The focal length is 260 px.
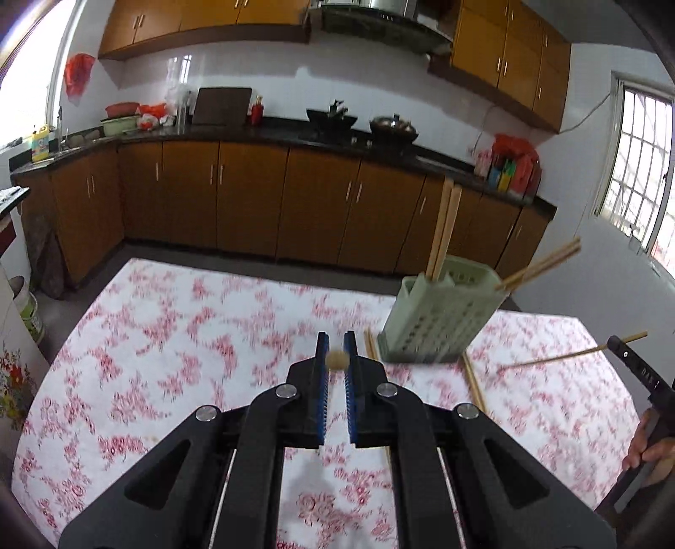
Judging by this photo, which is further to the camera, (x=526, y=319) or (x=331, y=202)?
(x=331, y=202)

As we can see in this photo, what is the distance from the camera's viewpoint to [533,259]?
1651 mm

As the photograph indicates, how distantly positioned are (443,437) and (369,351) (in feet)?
0.940

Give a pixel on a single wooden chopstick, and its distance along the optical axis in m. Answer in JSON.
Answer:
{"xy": [336, 359], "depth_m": 0.121}

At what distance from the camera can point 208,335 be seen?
0.305 metres

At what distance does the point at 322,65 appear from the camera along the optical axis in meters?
1.366

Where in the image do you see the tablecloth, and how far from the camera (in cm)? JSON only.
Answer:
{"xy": [169, 338], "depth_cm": 28.1}

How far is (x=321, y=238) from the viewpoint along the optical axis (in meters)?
1.508

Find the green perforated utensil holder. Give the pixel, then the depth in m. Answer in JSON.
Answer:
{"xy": [439, 321], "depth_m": 0.295}

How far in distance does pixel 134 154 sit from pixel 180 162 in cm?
35.6

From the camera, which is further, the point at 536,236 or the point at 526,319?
the point at 536,236

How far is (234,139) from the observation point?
1.141 m

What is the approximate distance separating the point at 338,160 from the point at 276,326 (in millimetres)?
1129

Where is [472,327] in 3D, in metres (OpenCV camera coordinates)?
(0.182, 0.070, 0.310)

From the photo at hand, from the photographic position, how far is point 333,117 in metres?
1.247

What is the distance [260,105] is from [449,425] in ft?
6.254

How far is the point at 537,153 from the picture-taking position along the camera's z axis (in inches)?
60.94

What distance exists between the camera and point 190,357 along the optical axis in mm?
270

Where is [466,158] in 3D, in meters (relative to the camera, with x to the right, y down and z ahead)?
(1.053, -0.934, 1.770)

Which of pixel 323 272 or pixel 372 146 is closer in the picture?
pixel 372 146
